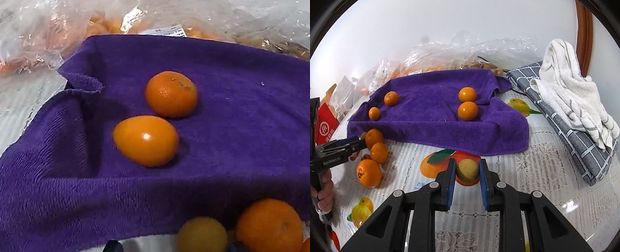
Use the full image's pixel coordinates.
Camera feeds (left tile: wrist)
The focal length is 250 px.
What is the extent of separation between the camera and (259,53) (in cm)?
28.3

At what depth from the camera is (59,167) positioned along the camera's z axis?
0.116 m

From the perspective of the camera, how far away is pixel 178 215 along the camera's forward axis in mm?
117

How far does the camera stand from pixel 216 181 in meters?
0.113

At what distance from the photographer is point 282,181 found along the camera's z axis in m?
0.117

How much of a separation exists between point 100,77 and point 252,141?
149 mm

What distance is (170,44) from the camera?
269 millimetres

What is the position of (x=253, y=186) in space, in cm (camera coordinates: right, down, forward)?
(5.0, 2.9, 11.5)

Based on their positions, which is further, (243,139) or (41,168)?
(243,139)

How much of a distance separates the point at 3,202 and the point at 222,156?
14.3 centimetres

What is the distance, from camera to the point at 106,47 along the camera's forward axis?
25.7 cm

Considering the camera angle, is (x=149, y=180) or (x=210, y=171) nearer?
(x=149, y=180)

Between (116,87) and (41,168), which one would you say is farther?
(116,87)

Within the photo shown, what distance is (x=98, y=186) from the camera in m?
0.105

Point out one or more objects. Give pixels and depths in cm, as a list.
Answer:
- smooth oval fruit (146, 141): 14.4 cm
- large orange mandarin (270, 232): 10.0 cm
- greenish-yellow round fruit (202, 243): 10.2 cm
- purple terry towel (219, 166): 16.4 cm

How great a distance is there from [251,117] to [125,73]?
13.1cm

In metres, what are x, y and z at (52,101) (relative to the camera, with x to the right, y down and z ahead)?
(-0.064, -0.018, 0.148)

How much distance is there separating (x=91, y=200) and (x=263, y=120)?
0.567ft
